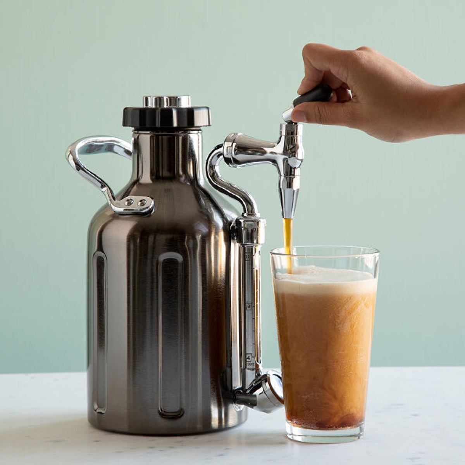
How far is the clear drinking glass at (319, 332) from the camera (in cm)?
101.4
